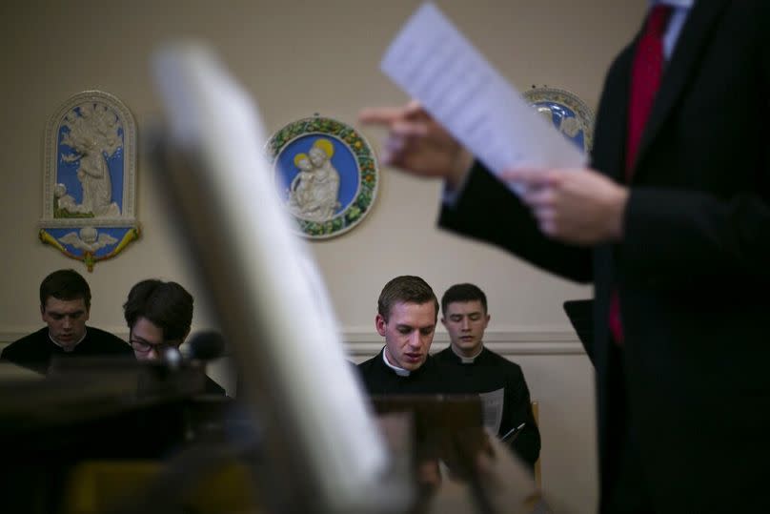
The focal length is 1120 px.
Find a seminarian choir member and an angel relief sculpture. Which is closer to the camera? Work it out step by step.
Seminarian choir member: at (485, 367), depth ≈ 437.4 cm
Angel relief sculpture: at (90, 178), depth ≈ 496.5 cm
Depths: 437.4 < 496.5
Closer to the camera: seminarian choir member
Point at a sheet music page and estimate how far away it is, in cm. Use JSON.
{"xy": [493, 409], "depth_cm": 403.3}
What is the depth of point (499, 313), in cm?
472.0
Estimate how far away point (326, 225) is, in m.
4.82
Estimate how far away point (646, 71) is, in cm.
223.3
